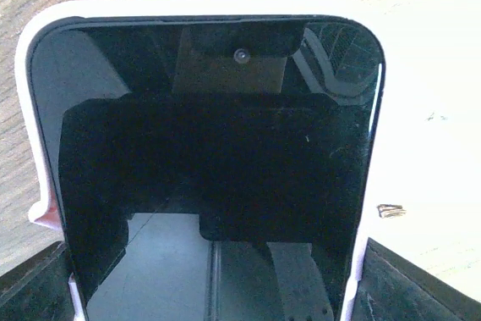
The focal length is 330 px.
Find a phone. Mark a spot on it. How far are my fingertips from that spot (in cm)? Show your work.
Where the fingertips would meet: pixel (211, 259), depth ≈ 9.5 cm
Phone: pixel (205, 130), depth ≈ 6.8 cm
Ahead = object depth - fingertip depth = 6.8 - 9.5 = -2.7 cm
Right of the fingertips ≈ -0.1 cm
Down from the fingertips ≈ -3.6 cm
Total distance = √(ahead² + right² + down²) = √((-2.7)² + (-0.1)² + (-3.6)²) = 4.5 cm
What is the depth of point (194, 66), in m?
0.06
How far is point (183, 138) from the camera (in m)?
0.07
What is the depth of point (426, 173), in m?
0.08
